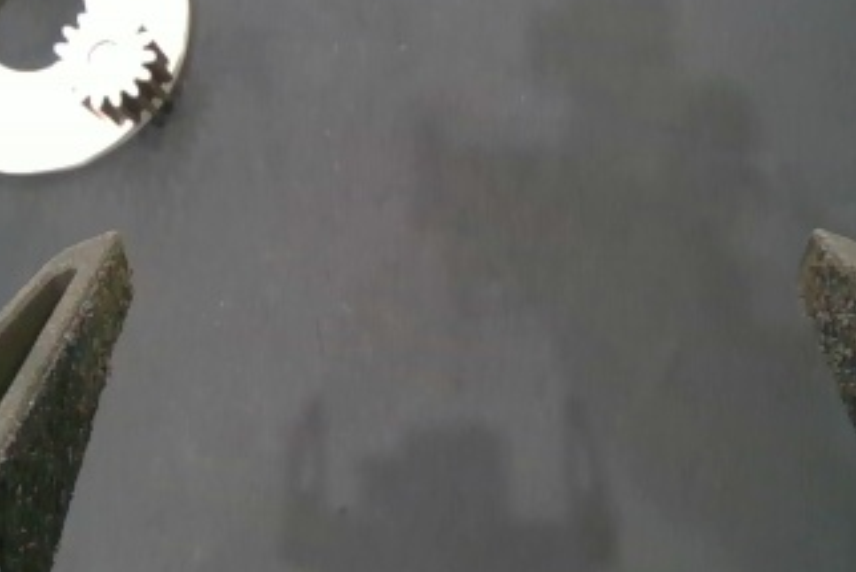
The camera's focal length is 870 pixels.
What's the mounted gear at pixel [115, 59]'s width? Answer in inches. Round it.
about 2 inches

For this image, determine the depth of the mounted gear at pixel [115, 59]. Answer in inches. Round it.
about 14 inches

